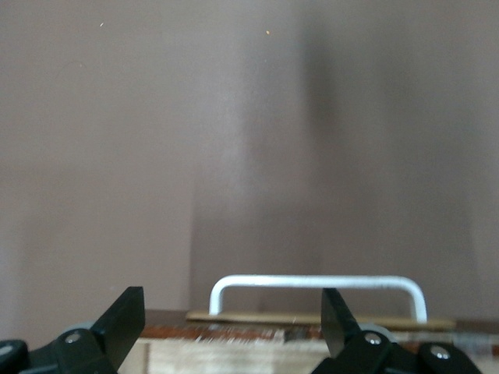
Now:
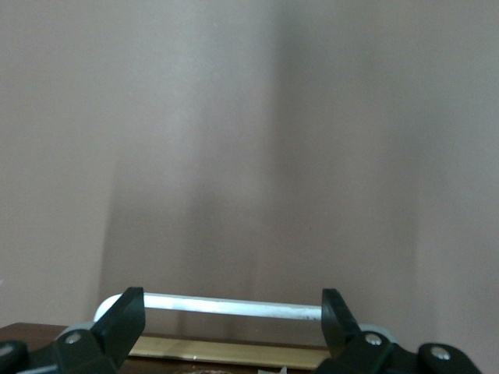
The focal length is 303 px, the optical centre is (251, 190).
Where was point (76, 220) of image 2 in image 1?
[166, 233]
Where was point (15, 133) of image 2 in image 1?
[113, 168]
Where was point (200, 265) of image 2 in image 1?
[272, 262]
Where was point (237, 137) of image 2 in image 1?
[291, 151]
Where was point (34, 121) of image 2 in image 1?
[127, 157]
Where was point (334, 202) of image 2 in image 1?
[384, 197]
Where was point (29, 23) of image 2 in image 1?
[118, 83]
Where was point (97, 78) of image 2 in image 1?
[172, 117]
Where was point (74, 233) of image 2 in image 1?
[165, 244]
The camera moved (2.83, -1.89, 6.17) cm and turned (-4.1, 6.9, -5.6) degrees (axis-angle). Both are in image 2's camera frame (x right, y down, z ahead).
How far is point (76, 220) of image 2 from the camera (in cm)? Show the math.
In image 1: (166, 233)
Lens distortion: small
With the camera's turn undone = (166, 233) rotated by (4.1, -6.9, 5.6) degrees = (123, 202)
Parallax in x = 123 - 76 = 47 px
Pixels from centre = 123 - 251 = -128 px
Depth = (focal length * move right - pixels from centre * move ahead) / parallax = (303 * 2.83 - (-128) * 6.17) / 47 = (857.49 - (-789.76)) / 47 = 1647.25 / 47 = 35.0 cm
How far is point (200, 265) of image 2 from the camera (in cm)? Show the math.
In image 1: (272, 262)
Lens distortion: small
With the camera's turn undone = (272, 262) rotated by (4.1, -6.9, 5.6) degrees = (229, 239)
Parallax in x = 229 - 200 = 29 px
Pixels from centre = 229 - 251 = -22 px
Depth = (focal length * move right - pixels from centre * move ahead) / parallax = (303 * 2.83 - (-22) * 6.17) / 29 = (857.49 - (-135.74)) / 29 = 993.23 / 29 = 34.2 cm
